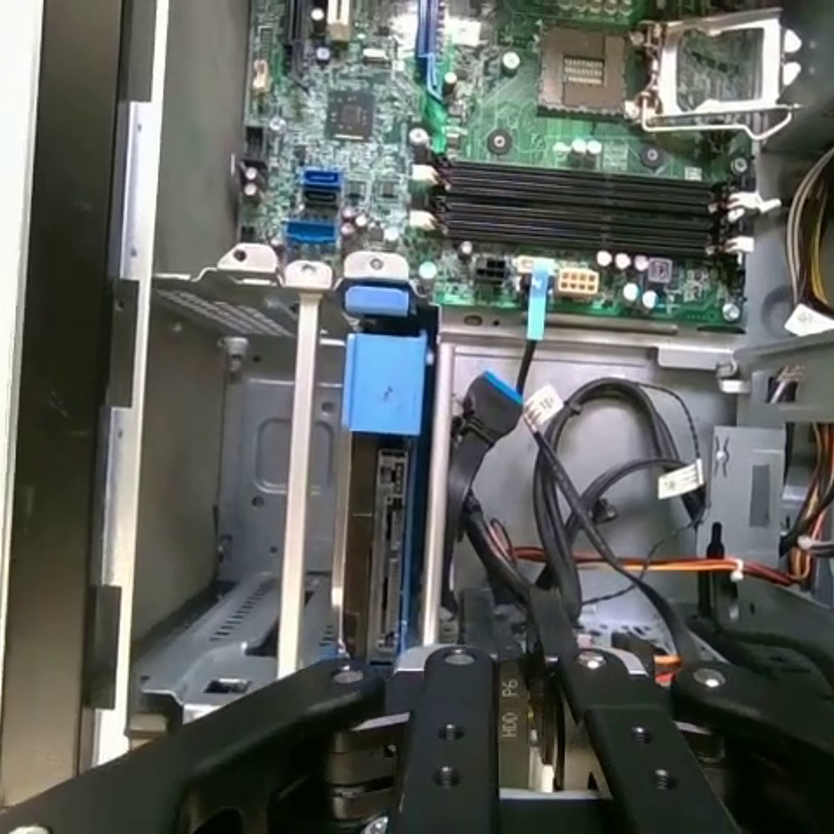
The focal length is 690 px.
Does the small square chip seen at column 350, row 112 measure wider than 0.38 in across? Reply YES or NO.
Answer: YES
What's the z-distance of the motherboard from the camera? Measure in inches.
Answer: 12.9 in
